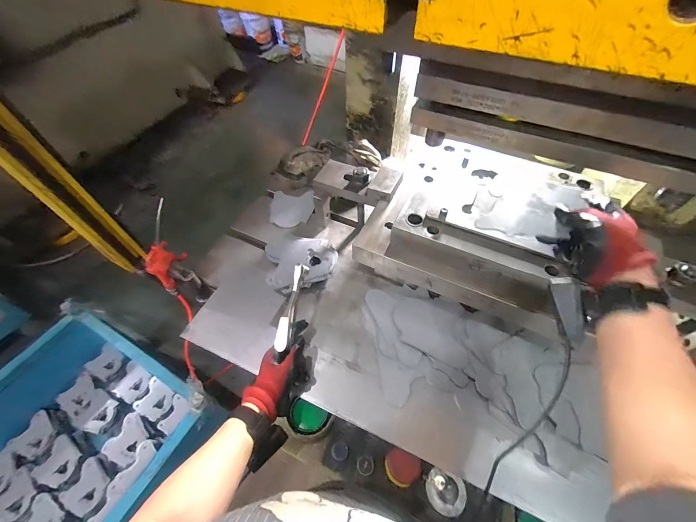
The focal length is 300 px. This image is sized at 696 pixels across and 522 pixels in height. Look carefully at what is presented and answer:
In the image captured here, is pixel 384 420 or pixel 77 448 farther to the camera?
pixel 77 448

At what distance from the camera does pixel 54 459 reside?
3.610ft

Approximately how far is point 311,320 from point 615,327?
1.552 ft

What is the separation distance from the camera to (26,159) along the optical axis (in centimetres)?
41.8

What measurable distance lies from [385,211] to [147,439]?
1211 mm

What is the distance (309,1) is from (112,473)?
61.11 inches

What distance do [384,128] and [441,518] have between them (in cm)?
90.4

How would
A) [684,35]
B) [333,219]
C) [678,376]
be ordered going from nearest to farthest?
[684,35] < [678,376] < [333,219]

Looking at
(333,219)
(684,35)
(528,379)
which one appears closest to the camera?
(684,35)

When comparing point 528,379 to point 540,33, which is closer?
point 540,33

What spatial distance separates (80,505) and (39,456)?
25.0cm

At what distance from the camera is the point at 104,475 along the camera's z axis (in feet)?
3.56

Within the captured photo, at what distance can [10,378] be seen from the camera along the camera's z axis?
3.569ft

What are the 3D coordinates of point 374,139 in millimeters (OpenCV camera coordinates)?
(82, -373, 919)

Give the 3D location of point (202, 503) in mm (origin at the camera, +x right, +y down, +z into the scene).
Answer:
(-174, 292, 362)

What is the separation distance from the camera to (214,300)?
0.65 m

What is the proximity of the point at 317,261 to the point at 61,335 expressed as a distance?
1.19m

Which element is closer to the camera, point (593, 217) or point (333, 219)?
point (593, 217)

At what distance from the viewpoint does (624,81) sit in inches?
8.94

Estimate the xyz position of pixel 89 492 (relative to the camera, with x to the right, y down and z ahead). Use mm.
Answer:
(-905, 810, 1054)

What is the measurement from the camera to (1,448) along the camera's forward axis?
1.11 m

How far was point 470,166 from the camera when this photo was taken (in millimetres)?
586

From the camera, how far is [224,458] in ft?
1.31
